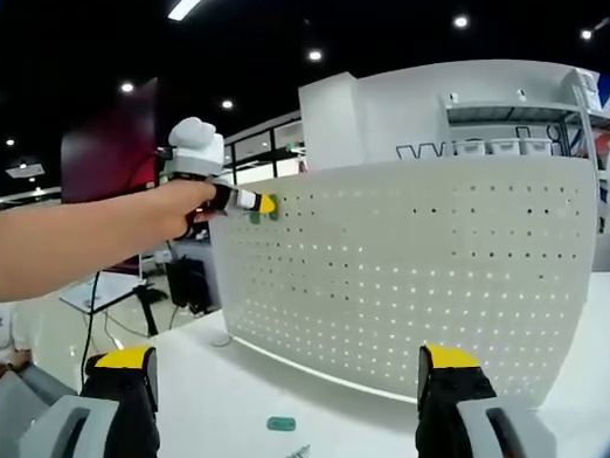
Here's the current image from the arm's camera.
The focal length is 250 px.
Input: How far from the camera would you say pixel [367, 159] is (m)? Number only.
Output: 2.662
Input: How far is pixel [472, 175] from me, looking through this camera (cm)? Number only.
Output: 23.4
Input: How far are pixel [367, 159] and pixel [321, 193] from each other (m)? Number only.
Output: 2.512
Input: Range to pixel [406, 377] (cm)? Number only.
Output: 31.2
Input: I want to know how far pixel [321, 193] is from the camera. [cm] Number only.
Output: 35.9
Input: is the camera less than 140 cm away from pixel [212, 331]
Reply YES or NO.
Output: YES
